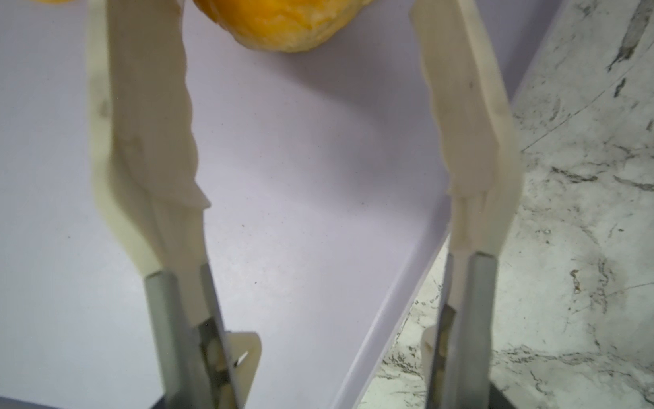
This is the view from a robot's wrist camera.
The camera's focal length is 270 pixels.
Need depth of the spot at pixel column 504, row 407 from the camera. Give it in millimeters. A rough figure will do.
65 mm

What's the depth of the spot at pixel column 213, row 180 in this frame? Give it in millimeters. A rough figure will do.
132 mm

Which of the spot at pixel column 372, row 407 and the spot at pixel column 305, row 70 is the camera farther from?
The spot at pixel column 372, row 407

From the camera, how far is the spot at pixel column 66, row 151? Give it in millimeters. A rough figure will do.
124 mm

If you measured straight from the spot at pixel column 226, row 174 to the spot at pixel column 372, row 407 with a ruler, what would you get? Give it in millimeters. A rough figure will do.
181 mm

